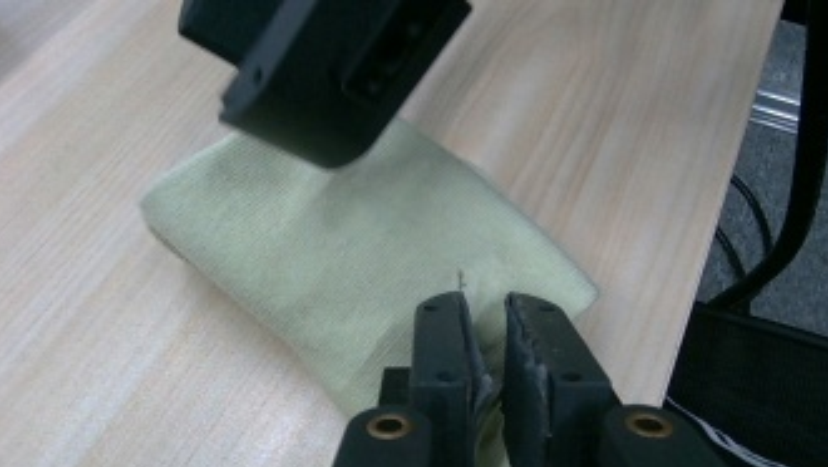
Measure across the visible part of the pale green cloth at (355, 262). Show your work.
Actual size ≈ 5.5 cm
Endpoints: (284, 338), (453, 159)
Apparent size = sqrt((453 - 284)^2 + (338 - 159)^2) = 246 px
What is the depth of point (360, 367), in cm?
10.5
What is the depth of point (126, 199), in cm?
14.9
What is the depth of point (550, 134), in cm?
15.6
